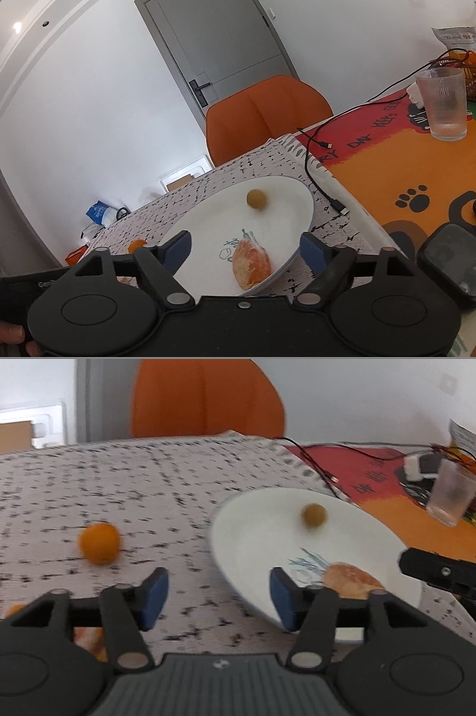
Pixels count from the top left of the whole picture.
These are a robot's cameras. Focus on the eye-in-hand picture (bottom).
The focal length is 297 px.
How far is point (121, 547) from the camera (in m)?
0.264
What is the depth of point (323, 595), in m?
0.092
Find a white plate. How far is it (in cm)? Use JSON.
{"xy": [250, 540], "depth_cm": 27.9}
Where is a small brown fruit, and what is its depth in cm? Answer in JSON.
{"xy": [314, 515], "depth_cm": 30.8}
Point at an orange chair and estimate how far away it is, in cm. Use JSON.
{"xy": [203, 392], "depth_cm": 78.7}
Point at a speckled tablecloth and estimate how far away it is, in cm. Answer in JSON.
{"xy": [64, 500], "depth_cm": 30.7}
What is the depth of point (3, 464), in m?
0.362
